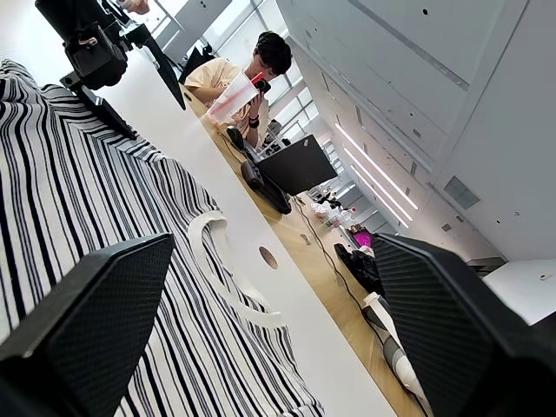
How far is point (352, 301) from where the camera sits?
74.5 cm

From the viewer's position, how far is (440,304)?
63mm

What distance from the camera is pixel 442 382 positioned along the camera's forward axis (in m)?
0.063

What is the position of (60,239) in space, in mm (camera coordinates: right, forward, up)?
(-138, 169, -9)

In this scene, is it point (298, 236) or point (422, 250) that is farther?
point (298, 236)

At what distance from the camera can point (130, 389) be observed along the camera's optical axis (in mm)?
141

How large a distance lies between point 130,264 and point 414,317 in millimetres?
80

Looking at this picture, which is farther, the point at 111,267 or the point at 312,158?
the point at 312,158

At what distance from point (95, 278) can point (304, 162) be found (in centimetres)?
101.8

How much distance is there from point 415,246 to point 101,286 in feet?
0.264

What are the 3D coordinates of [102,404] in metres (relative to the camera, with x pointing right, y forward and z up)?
(-0.042, 0.064, -0.044)

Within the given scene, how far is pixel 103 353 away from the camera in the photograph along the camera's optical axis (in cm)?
6.4

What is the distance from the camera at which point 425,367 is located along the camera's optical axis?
7.0 centimetres

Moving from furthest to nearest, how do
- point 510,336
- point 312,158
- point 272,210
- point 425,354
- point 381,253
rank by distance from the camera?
1. point 312,158
2. point 272,210
3. point 381,253
4. point 425,354
5. point 510,336

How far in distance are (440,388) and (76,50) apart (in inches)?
12.95

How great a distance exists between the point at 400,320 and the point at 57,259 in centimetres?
18.5

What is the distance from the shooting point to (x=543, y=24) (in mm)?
1612

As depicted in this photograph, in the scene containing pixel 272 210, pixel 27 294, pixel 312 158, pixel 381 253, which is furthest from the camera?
pixel 312 158

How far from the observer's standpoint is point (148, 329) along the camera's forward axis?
0.085 meters

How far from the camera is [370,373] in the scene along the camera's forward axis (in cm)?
47.4

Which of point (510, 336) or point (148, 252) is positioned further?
point (148, 252)

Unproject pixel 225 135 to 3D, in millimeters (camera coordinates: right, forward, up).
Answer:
(-164, 859, 292)

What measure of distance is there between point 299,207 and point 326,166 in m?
0.202
